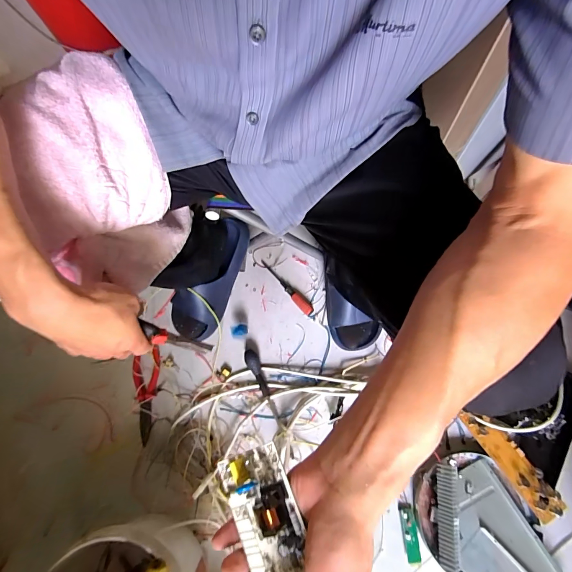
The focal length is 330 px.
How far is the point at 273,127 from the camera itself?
28.1 cm

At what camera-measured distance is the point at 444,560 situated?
0.551m

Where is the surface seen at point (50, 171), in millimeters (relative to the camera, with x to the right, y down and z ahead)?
(-240, -116, 337)

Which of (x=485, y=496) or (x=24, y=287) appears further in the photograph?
(x=485, y=496)

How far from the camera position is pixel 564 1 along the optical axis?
151 millimetres

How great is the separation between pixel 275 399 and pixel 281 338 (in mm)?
125

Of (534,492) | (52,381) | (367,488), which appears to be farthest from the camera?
(52,381)

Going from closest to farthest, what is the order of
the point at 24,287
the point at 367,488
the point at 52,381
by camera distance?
the point at 367,488, the point at 24,287, the point at 52,381

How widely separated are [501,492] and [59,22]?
4.515ft

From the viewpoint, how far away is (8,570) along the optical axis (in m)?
0.590

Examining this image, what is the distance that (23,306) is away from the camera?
29.1cm

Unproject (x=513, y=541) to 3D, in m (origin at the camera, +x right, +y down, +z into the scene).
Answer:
(0.384, 0.431, 0.560)

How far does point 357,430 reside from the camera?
0.244 metres

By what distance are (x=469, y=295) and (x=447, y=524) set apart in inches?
21.41

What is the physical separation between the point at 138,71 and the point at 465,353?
42.7 centimetres

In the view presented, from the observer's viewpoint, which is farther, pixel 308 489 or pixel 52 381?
pixel 52 381

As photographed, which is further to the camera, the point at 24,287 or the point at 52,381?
the point at 52,381

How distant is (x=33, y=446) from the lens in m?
0.677

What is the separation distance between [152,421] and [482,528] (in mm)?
631

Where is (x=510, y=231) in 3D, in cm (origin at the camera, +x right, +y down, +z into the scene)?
(15.8, -3.8, 23.3)

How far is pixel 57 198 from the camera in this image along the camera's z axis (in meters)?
0.346

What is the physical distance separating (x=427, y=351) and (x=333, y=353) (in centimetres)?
47.5

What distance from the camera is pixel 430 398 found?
22.8cm
